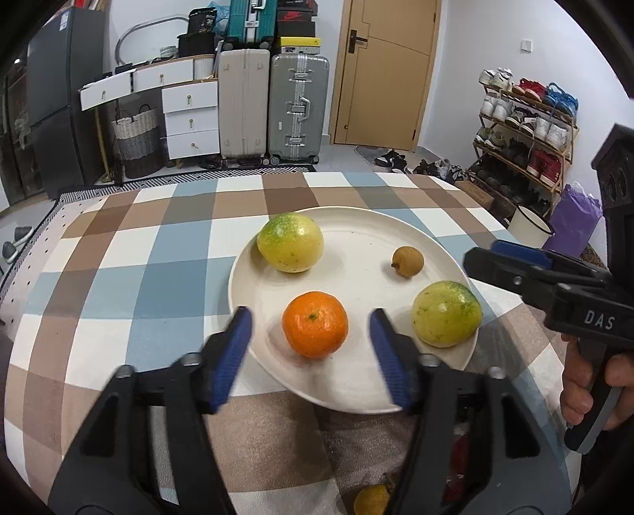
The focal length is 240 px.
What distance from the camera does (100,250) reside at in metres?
0.24

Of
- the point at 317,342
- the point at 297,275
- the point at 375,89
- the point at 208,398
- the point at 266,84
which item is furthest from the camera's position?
the point at 375,89

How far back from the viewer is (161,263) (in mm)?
238

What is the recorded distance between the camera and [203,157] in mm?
1600

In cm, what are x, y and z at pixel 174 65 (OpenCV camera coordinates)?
(-85.0, -114.9, 101.5)

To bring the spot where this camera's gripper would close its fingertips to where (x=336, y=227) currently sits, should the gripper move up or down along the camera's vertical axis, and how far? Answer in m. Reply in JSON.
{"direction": "up", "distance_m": 0.061}

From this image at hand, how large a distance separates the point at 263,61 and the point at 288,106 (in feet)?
1.20

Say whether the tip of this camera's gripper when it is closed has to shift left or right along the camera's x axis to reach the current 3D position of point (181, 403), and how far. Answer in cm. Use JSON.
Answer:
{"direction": "left", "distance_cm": 3.7}

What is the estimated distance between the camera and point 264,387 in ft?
0.52

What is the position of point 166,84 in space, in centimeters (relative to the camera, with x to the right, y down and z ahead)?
(-92.1, -105.0, 108.5)

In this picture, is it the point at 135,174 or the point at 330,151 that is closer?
the point at 135,174

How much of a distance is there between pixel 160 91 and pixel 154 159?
1.752ft

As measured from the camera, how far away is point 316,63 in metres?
1.22

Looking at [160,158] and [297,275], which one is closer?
[297,275]

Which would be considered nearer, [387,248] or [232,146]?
[387,248]

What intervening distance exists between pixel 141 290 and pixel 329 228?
225 mm

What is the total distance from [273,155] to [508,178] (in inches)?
68.45

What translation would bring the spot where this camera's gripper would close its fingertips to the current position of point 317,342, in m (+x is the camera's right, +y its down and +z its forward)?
(0.005, 0.029, 0.027)

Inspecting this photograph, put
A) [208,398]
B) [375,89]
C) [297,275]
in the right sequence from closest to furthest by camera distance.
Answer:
[208,398] < [297,275] < [375,89]

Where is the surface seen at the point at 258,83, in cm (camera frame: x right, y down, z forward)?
(-33.0, -105.3, 126.7)

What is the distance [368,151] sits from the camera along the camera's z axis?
86.02 inches

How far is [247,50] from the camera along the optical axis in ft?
3.60

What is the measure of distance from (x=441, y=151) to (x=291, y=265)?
2563 millimetres

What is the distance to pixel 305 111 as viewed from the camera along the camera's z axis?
143.8cm

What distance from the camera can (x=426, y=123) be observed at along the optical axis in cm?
222.8

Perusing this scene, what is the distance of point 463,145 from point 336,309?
2.38 m

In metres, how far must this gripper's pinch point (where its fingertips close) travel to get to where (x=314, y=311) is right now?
0.04
